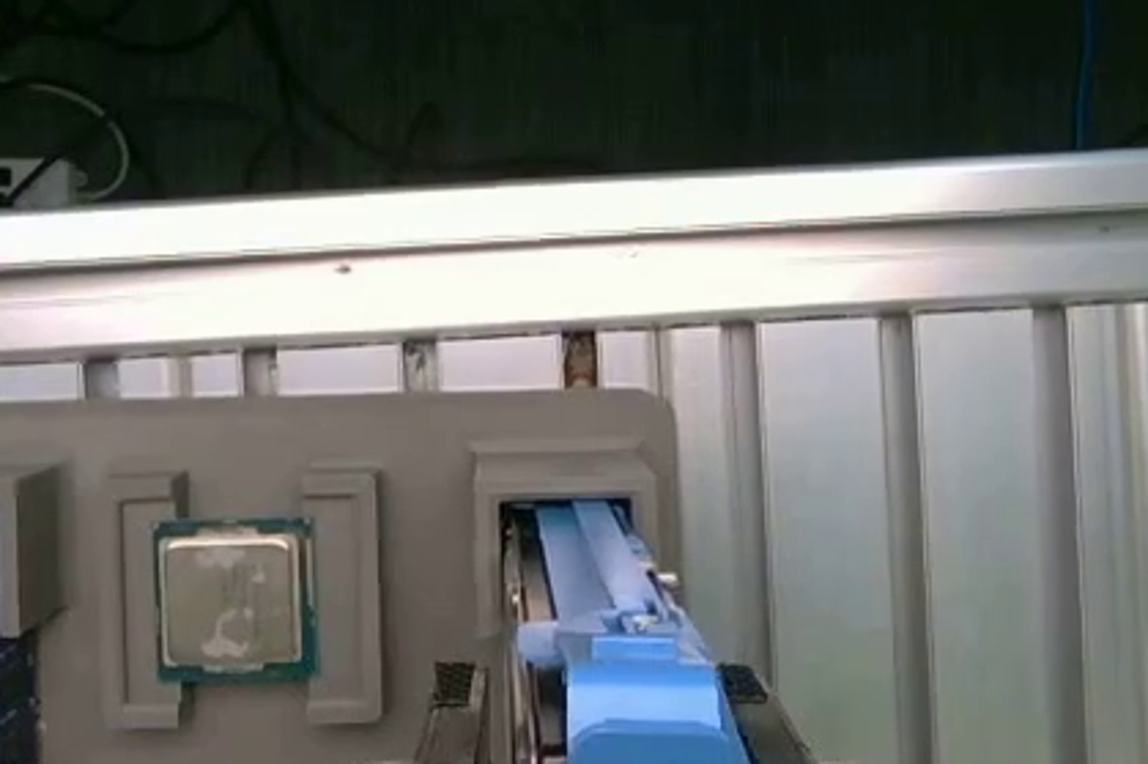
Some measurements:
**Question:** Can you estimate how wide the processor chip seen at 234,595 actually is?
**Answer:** 3.6 cm

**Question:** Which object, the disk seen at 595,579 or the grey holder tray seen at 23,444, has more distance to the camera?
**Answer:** The grey holder tray

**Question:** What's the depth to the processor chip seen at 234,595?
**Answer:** 25.1 cm

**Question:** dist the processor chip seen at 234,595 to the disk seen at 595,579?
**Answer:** 11.4 cm

